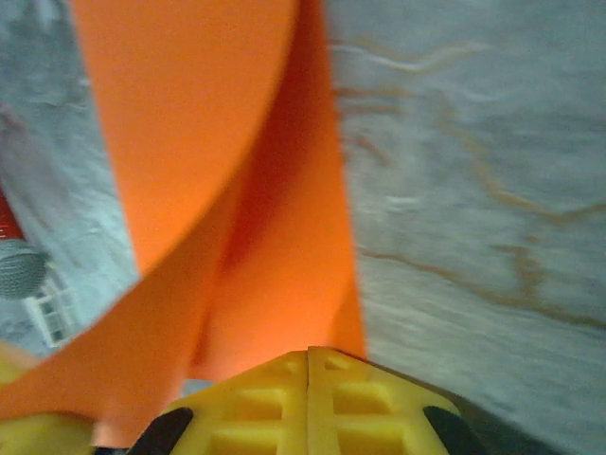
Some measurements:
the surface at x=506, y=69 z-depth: 47mm.
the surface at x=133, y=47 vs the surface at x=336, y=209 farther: The surface at x=133, y=47.
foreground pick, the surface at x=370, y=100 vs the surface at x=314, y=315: The surface at x=370, y=100.
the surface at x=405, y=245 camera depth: 67mm.
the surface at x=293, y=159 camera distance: 75mm.
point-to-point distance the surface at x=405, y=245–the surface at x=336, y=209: 15mm.
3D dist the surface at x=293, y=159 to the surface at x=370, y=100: 20mm.
